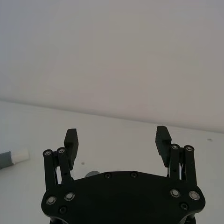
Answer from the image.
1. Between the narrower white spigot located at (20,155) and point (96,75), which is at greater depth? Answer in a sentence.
The more distant is point (96,75).
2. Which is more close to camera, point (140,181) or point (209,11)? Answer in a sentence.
Point (140,181) is the nearer one.
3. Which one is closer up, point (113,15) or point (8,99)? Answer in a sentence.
Point (113,15) sits closer.
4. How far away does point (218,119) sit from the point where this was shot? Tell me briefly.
About 44.2 centimeters from the camera.
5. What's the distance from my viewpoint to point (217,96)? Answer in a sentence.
It's about 41.8 centimeters away.
